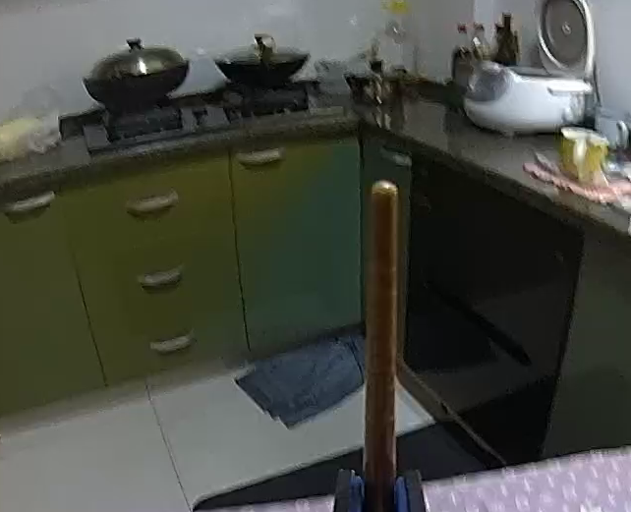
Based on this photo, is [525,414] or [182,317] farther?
[182,317]

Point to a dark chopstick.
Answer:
(383, 329)

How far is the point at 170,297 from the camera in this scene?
1.764 metres

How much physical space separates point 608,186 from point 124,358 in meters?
1.429

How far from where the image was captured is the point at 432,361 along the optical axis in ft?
5.541

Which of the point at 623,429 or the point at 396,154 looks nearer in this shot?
the point at 623,429

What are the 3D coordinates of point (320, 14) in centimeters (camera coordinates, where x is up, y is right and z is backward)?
(93.1, 0.4, -219.3)

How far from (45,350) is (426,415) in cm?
116.5

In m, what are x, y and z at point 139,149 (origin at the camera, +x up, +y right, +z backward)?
(0.296, -0.480, -1.585)

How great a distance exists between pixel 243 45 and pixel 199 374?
1.178m

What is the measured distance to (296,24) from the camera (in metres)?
2.166

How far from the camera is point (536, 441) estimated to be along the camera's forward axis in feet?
4.222

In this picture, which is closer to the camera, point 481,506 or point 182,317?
point 481,506

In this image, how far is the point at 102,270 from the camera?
164.5cm

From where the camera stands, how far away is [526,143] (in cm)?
143.8

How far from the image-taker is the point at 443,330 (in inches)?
62.96

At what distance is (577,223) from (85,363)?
1.426 metres

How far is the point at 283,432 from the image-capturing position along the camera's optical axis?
5.654 ft
